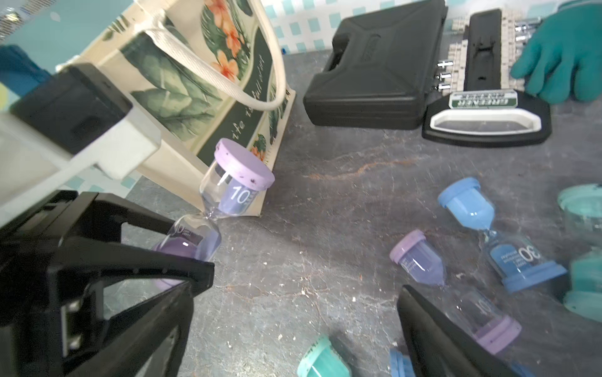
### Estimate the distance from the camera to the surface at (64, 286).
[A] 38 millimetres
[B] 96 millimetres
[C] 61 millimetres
B

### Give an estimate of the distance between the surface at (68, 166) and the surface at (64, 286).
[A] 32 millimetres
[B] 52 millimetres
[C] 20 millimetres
B

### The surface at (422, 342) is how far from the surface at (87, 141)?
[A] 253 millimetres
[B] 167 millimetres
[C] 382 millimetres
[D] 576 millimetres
B

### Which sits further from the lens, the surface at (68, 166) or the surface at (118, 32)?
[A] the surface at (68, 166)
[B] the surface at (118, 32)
B

